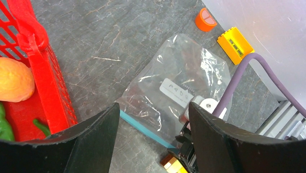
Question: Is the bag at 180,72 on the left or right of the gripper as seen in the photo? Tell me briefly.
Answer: I'd say right.

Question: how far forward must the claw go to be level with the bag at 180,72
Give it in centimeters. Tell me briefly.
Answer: 22.2 cm forward.

